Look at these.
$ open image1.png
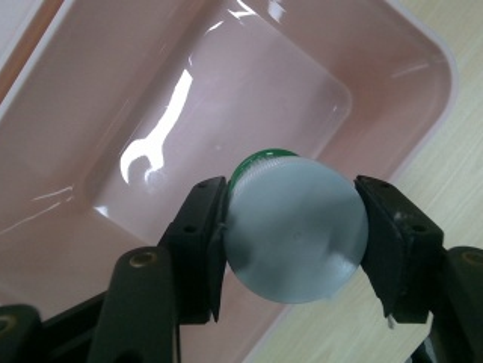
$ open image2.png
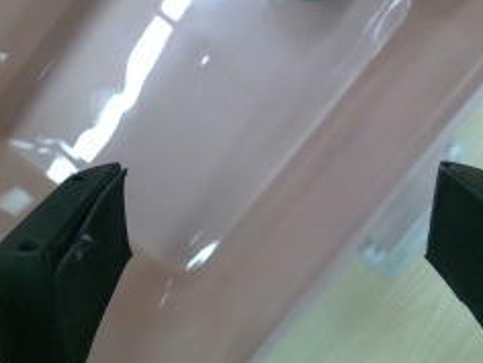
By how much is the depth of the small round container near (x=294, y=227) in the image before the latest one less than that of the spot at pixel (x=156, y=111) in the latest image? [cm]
14.9 cm.
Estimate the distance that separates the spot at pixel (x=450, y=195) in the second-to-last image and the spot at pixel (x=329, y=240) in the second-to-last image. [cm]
24.9 cm.
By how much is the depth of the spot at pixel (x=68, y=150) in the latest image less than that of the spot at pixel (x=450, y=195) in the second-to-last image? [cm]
4.0 cm.
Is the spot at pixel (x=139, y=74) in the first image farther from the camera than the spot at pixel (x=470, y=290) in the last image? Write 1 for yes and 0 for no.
1
